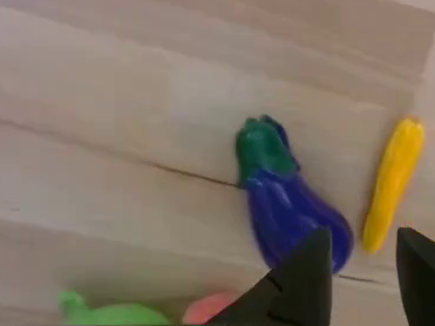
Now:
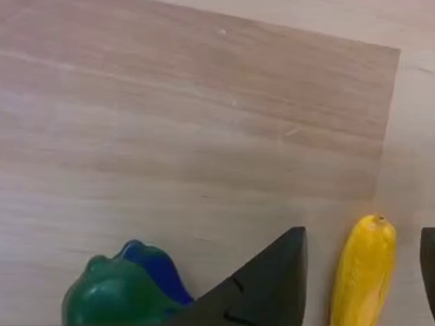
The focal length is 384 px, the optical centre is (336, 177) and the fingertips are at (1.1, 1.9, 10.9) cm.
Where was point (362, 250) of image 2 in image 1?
[402, 137]
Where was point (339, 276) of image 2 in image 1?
[385, 154]
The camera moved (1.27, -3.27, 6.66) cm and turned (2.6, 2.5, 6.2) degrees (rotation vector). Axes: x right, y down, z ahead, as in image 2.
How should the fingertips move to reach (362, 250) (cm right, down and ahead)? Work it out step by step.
Match in image 1: (402, 137)
Lens distortion: small
Corrected for the turn = (402, 137) rotated by (-2.6, -2.5, -6.2) degrees = (381, 149)
Shift in y = 149 − 250 = -101 px
Pixels from centre = 149 − 177 = -28 px
Depth = (focal length × move down − pixels from centre × move ahead) / shift = (384 × (-3.27) − (-28) × 6.66) / (-101) = (-1255.68 − (-186.48)) / (-101) = -1069.2 / (-101) = 10.6 cm
Right of the camera = (x − centre x) × depth / focal length = (362 − 336) × 10.6 / 384 = 0.7 cm
Down from the camera = (y − centre y) × depth / focal length = (250 − 177) × 10.6 / 384 = 2.0 cm
Offset = (right, down, depth) − fingertips = (0.7, 2.0, 10.6) − (1.1, 1.9, 10.9) = (-0.4, 0.1, -0.3) cm
Is that point where the fingertips would close? yes
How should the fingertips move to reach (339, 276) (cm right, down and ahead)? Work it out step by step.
Match in image 1: (385, 154)
Lens distortion: small
Corrected for the turn = (385, 154) rotated by (-2.6, -2.5, -6.2) degrees = (366, 167)
Shift in y = 167 − 276 = -109 px
Pixels from centre = 167 − 177 = -10 px
Depth = (focal length × move down − pixels from centre × move ahead) / shift = (384 × (-3.27) − (-10) × 6.66) / (-109) = (-1255.68 − (-66.6)) / (-109) = -1189.08 / (-109) = 10.9 cm
Right of the camera = (x − centre x) × depth / focal length = (339 − 336) × 10.9 / 384 = 0.1 cm
Down from the camera = (y − centre y) × depth / focal length = (276 − 177) × 10.9 / 384 = 2.8 cm
Offset = (right, down, depth) − fingertips = (0.1, 2.8, 10.9) − (1.1, 1.9, 10.9) = (-1.0, 0.9, 0.0) cm
Is that point where the fingertips would close? yes
